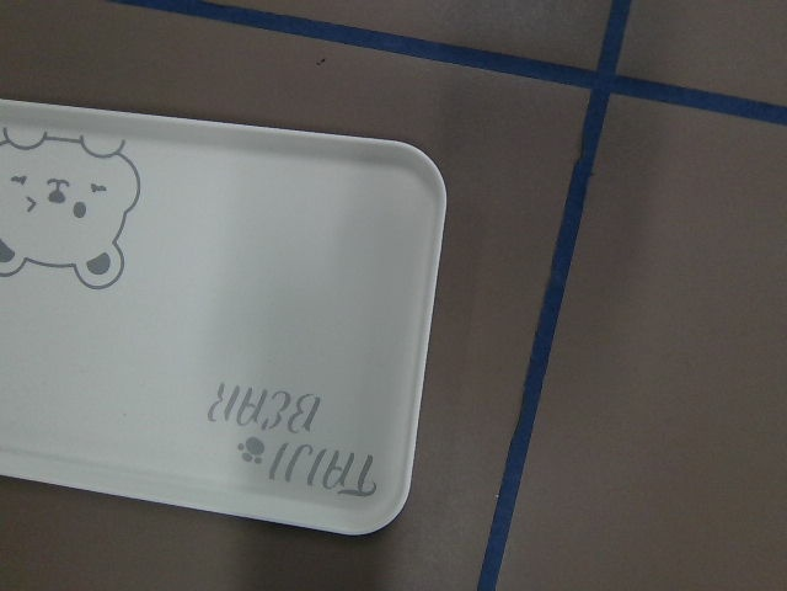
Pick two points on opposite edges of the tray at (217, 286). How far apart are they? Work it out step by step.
Actual size ≈ 22.5 cm
Edges: (185, 506), (226, 124)
Apparent size = √((226 − 185)² + (506 − 124)²) = 384 px
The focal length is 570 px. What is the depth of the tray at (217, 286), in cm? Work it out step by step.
Depth = focal length × actual size / apparent size = 570 × 22.5 / 384 = 33.4 cm
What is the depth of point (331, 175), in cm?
32.8
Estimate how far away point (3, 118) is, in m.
0.342
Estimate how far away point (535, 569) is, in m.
0.325
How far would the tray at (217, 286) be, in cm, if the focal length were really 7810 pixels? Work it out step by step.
Depth = focal length × actual size / apparent size = 7810 × 22.5 / 384 = 457.6 cm
